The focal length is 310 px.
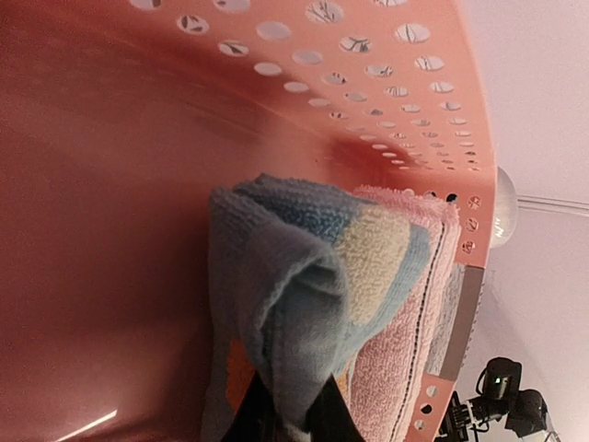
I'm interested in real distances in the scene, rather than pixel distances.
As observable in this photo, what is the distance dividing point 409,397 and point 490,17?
302mm

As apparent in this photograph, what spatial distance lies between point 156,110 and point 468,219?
19.1cm

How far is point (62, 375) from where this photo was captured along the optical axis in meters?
0.068

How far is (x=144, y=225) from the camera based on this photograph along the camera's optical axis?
8.9 centimetres

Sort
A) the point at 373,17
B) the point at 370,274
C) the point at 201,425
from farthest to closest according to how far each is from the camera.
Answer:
1. the point at 201,425
2. the point at 370,274
3. the point at 373,17

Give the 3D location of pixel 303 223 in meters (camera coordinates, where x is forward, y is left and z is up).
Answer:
(0.078, -0.003, -0.002)

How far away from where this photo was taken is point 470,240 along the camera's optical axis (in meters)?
0.184

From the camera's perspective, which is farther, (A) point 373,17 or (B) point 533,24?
(B) point 533,24

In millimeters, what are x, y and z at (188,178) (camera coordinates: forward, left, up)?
(99, 34, 13)

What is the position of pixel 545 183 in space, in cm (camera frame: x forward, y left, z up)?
(57.3, -60.0, 7.8)

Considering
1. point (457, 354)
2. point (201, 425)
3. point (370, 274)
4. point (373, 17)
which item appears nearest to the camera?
point (373, 17)

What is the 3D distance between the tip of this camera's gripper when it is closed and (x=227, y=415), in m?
0.030

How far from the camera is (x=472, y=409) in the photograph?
417mm

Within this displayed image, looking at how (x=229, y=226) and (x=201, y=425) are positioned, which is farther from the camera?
(x=201, y=425)

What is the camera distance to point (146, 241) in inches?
3.52

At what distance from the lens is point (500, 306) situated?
2.366 feet

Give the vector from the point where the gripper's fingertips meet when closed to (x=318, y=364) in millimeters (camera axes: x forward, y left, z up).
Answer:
(-27, -6, 18)

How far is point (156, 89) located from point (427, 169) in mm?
165

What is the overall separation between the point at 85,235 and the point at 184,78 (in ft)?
0.188

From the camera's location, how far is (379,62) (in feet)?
0.264

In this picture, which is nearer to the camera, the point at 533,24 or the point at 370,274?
the point at 370,274

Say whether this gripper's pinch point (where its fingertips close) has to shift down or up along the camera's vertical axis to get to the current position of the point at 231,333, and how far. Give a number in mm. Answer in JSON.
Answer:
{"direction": "up", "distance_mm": 17}

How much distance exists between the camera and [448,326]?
18.3 cm

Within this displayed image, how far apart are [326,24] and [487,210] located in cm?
17.1

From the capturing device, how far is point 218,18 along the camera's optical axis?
0.068 metres

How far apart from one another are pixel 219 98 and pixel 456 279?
0.177 meters

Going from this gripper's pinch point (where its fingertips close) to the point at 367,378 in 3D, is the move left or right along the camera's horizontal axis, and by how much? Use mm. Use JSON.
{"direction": "right", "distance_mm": 38}
